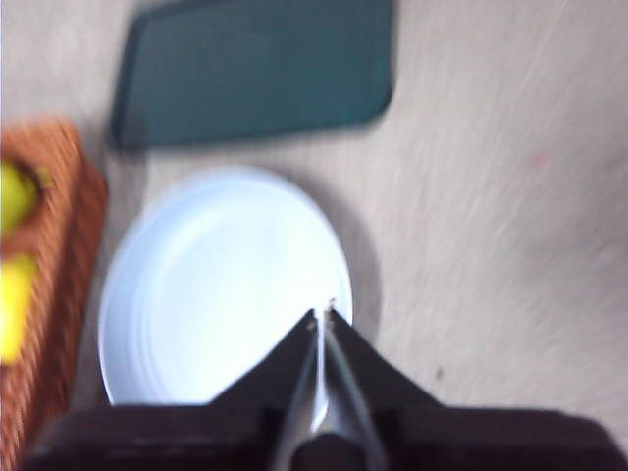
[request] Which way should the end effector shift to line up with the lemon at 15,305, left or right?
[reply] left
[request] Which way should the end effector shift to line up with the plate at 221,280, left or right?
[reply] left
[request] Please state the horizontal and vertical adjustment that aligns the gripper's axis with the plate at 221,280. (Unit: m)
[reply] left 0.074, down 0.075
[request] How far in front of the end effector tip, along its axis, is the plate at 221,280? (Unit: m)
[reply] 0.184
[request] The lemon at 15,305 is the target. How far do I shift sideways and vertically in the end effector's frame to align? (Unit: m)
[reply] left 0.240, down 0.105
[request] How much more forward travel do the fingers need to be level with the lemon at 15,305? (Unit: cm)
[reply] 19.9
